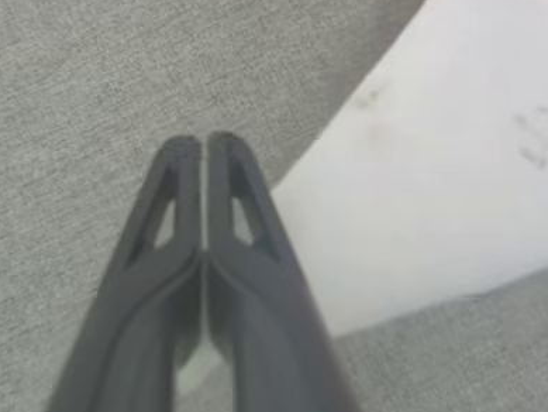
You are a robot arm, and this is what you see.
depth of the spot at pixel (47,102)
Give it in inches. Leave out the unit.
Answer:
8.4
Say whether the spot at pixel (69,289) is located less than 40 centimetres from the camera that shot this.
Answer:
yes
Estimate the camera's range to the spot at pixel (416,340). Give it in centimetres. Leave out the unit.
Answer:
20.7
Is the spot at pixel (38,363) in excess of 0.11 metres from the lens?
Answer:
yes
